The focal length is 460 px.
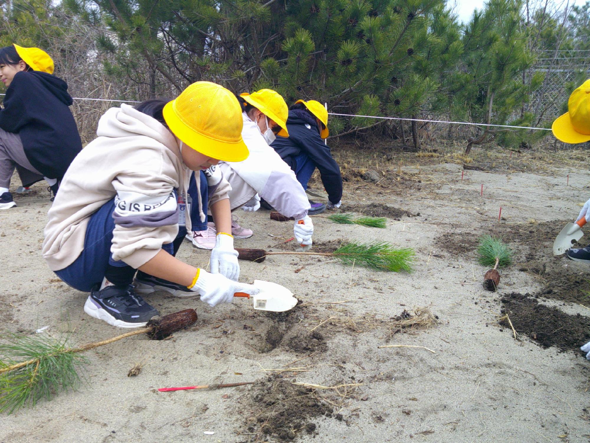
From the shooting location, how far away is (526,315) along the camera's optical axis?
7.29 feet

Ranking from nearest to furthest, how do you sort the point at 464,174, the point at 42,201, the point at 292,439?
the point at 292,439 < the point at 42,201 < the point at 464,174

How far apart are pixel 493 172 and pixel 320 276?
454 cm

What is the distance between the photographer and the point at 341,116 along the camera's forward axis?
20.4 feet

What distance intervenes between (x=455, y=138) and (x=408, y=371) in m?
7.62

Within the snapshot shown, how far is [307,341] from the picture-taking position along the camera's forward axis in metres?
1.95

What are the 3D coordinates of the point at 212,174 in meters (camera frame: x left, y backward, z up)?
(0.43, -2.36, 0.24)

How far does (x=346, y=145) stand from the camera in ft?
24.0

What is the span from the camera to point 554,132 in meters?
2.56

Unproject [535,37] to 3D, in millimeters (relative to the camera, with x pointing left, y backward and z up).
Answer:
(-4851, -9188, 3692)

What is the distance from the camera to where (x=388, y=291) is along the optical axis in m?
2.52

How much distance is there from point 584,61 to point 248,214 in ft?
30.9

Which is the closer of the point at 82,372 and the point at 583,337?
the point at 82,372

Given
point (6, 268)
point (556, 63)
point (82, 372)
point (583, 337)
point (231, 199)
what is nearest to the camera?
point (82, 372)

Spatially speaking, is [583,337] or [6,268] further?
[6,268]

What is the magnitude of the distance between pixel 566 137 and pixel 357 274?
1.37 metres

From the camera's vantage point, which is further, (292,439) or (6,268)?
(6,268)

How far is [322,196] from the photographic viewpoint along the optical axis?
471cm

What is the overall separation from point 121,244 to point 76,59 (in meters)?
6.62

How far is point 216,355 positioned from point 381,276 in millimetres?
1224

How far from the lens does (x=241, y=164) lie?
3.15 meters

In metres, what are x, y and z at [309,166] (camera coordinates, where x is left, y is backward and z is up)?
(-0.13, -4.11, 0.49)

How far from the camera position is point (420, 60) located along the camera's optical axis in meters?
5.84
